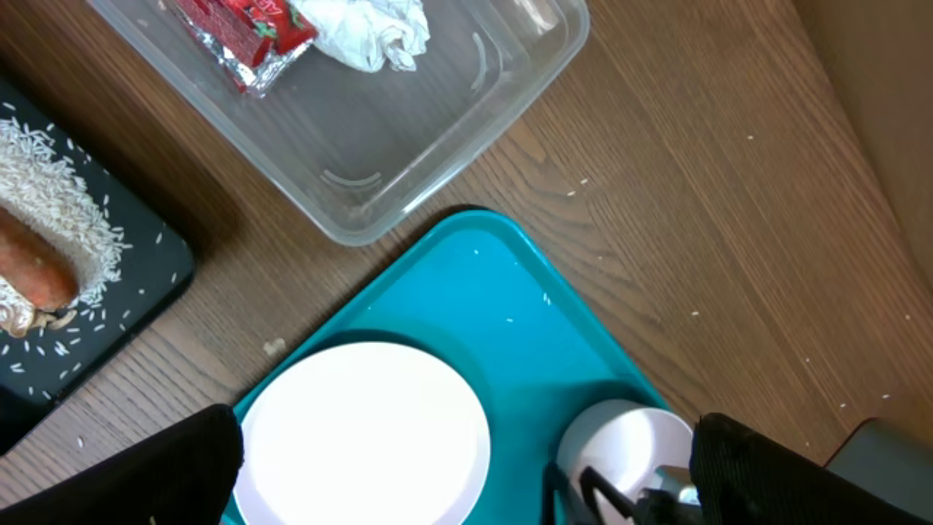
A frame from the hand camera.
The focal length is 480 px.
Q: up or down in the picture so the gripper points at the white napkin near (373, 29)
A: Up.
Q: Approach-axis distance from fingertips to the white napkin, please. A rough figure will do.
A: 24 cm.
Q: Should the end effector go left or right so it's aligned with the white napkin?
A: Left.
